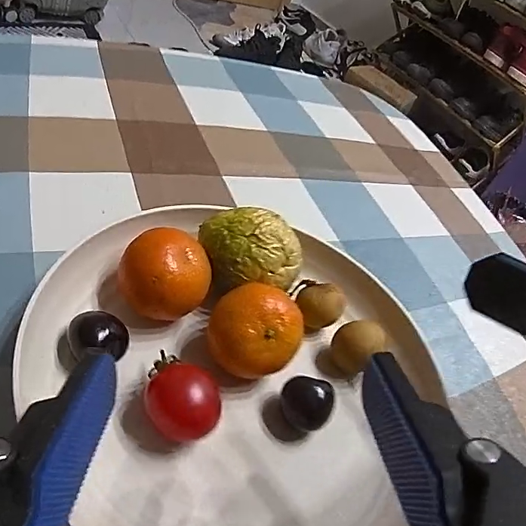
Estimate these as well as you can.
Operator: If the camera wanted to lean toward the shoe rack at (493,13), which way would it lean, right or left?
Robot: right
Operator: A person stands in front of the camera, facing it. Which of their hands, left or right, is nearer to the red tomato at (181,401)?
Robot: right
Operator: Pushing the red tomato at (181,401) rightward: does that bring it nearer the image centre?
Robot: yes
